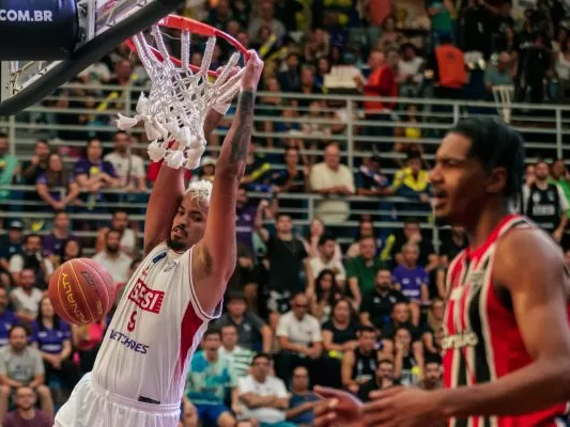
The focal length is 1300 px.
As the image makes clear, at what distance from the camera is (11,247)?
13.8 metres

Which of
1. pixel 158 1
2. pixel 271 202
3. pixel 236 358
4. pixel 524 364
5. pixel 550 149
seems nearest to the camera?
pixel 524 364

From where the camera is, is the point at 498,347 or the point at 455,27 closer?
the point at 498,347

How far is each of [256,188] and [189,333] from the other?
9.19m

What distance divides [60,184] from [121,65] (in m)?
2.05

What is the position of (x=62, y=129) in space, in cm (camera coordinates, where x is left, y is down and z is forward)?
(275, -104, 1609)

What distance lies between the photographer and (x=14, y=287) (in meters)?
13.2

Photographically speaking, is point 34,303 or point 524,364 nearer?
point 524,364

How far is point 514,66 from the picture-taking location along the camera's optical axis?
1828 cm

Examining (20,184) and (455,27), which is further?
(455,27)

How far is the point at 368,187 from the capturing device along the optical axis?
16135 mm

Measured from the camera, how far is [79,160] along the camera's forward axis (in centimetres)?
1490

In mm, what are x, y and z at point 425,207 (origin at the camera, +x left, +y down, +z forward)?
(-1800, -76, 16709)

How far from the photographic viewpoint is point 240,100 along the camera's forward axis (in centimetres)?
611

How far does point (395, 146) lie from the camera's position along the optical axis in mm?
17164

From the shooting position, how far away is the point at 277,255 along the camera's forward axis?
1415cm

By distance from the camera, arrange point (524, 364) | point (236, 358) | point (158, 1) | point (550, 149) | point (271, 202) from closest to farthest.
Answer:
1. point (524, 364)
2. point (158, 1)
3. point (236, 358)
4. point (271, 202)
5. point (550, 149)

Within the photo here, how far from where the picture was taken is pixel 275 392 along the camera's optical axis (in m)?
12.5

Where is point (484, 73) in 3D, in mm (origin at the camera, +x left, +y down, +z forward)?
(-2795, -1966, 18173)

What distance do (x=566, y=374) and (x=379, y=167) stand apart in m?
13.1

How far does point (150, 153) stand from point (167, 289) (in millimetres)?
803

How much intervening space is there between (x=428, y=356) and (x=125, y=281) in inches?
126

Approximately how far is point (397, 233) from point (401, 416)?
12.0 metres
